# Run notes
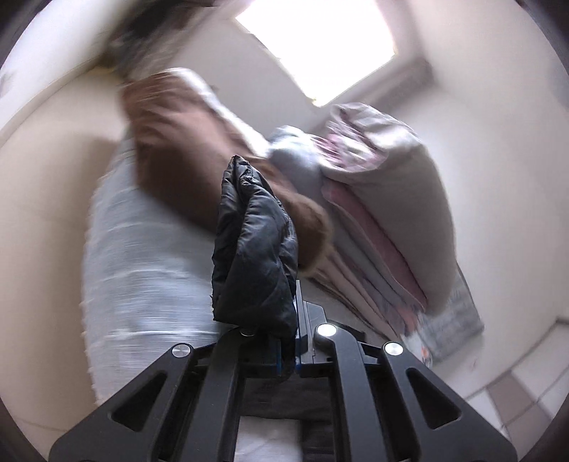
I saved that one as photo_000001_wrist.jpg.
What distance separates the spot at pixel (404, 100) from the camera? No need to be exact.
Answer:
9 feet
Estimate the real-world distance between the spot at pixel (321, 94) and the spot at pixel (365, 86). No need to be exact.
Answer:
2 feet
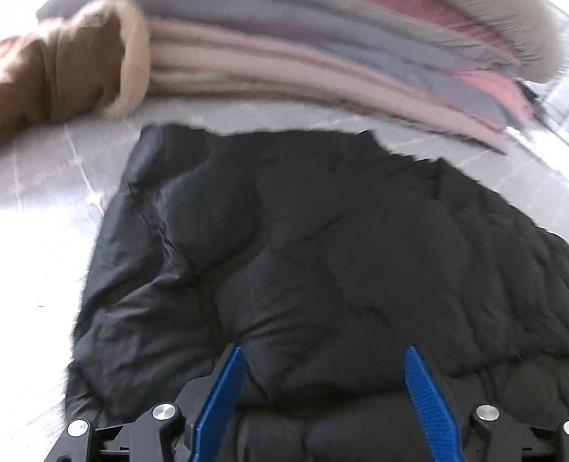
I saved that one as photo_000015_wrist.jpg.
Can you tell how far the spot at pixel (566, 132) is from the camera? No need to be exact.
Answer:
4 feet
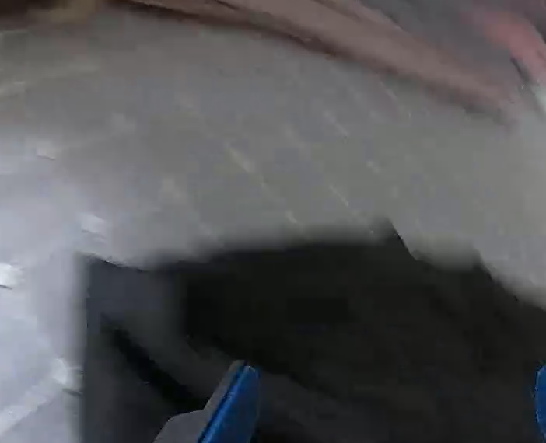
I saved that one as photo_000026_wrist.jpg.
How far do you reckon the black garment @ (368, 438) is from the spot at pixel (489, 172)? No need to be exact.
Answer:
2 feet
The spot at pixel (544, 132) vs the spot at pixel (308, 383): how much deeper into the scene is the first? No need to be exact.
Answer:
2 feet
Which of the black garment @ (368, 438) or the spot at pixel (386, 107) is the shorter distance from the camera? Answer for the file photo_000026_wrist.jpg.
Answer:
the black garment @ (368, 438)
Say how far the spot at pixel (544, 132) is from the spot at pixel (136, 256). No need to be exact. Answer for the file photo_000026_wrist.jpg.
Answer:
3 feet
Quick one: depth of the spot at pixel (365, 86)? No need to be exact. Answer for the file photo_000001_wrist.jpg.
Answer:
8 feet
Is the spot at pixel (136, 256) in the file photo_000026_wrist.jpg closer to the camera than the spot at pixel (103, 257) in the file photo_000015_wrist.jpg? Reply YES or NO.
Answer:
NO
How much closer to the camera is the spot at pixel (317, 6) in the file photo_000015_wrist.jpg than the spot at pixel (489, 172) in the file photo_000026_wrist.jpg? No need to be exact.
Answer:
1 foot
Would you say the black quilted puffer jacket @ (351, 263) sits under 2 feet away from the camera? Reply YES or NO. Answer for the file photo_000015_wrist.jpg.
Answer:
YES
